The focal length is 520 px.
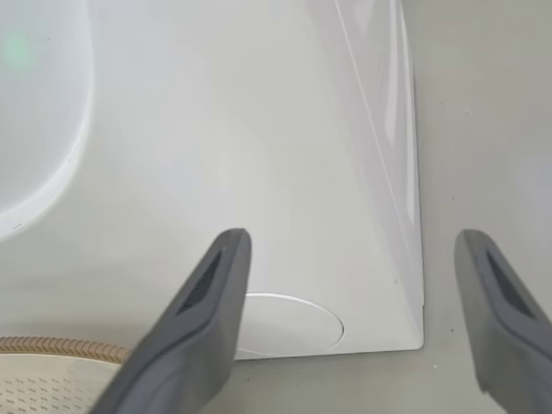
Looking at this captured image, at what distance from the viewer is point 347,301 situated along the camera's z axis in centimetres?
34.2

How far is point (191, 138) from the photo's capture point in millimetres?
244

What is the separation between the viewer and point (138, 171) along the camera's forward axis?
0.879 feet

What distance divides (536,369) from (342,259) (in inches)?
9.29

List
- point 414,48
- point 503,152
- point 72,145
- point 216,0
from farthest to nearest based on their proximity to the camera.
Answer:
point 414,48, point 503,152, point 72,145, point 216,0

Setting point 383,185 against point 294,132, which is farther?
point 383,185

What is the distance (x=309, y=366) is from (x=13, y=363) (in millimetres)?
222

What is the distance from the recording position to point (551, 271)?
40.9 cm

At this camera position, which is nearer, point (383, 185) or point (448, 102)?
point (383, 185)

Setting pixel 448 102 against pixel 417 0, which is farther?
pixel 417 0

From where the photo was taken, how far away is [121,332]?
1.392 ft

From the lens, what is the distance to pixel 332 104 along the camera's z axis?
0.216 meters

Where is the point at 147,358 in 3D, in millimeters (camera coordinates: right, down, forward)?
(-18, 21, 77)

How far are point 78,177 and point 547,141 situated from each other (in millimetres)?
435

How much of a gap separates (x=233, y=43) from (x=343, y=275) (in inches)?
6.70

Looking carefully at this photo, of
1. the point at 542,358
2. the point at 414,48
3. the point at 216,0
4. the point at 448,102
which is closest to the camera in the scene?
the point at 542,358

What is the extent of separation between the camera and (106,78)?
0.225 metres

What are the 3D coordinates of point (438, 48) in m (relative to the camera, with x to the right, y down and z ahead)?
(0.213, -0.205, 0.637)

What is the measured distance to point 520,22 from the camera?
1.998 feet

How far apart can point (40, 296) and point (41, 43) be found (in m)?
0.216

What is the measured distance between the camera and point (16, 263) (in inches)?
14.17

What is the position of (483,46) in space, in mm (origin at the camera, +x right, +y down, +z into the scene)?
(262, -201, 610)

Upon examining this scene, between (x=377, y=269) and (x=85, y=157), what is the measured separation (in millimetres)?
173
